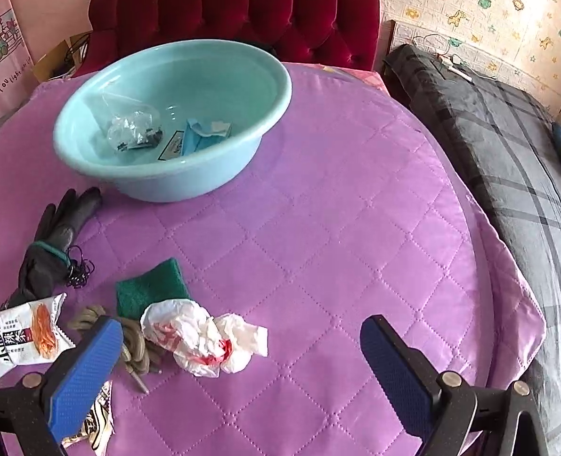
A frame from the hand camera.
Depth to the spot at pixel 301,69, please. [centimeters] 47.2 centimeters
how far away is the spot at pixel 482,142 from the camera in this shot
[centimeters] 77.3 centimeters
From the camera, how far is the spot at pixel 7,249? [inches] 9.6 inches
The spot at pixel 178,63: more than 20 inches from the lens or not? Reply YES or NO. NO
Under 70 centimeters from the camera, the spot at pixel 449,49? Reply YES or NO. NO
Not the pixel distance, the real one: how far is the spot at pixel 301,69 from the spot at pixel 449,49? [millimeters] 1170 millimeters
